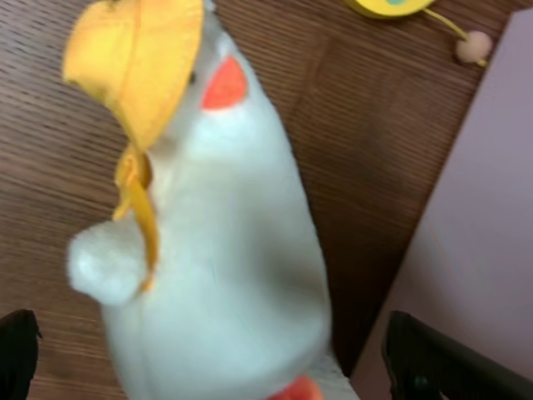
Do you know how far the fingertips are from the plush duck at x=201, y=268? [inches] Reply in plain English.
Close to 0.7 inches.

